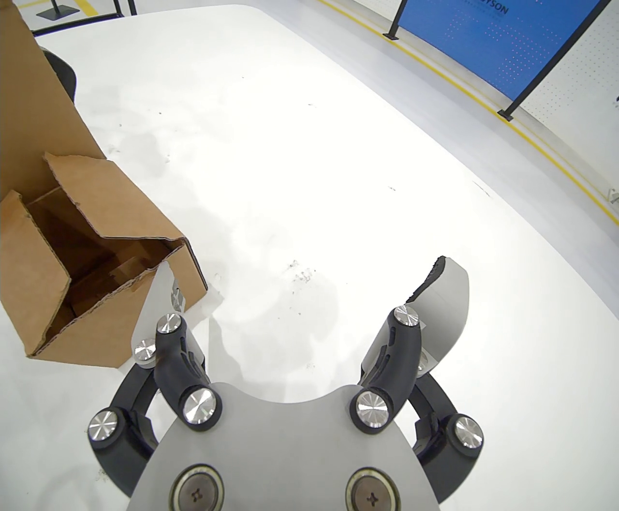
Q1. I need the actual distance from the point at (x=251, y=384) to the point at (x=343, y=98), not the on-screen one.
A1. 16.0 inches

Q2. Is the point at (x=421, y=332) further back in the scene than the point at (x=132, y=236)? True or false?
A2. False

Q3. Distance between the point at (x=484, y=276) and the point at (x=154, y=182) please
A3. 14.5 inches

Q4. At what distance from the camera does the point at (x=343, y=98) appear?
A4. 14.2 inches

Q5. Depth comparison between the point at (x=251, y=384) and the point at (x=484, y=276): which is farther?
A5. The point at (x=484, y=276)

Q6. Estimate the distance between the camera and the point at (x=119, y=295).
A6. 4.5 inches

Q7. More than 5 inches between the camera and the point at (x=154, y=182)? True or false?
A7. True

Q8. So how far is the point at (x=421, y=332) from the point at (x=119, y=295)?
A8. 5.3 inches

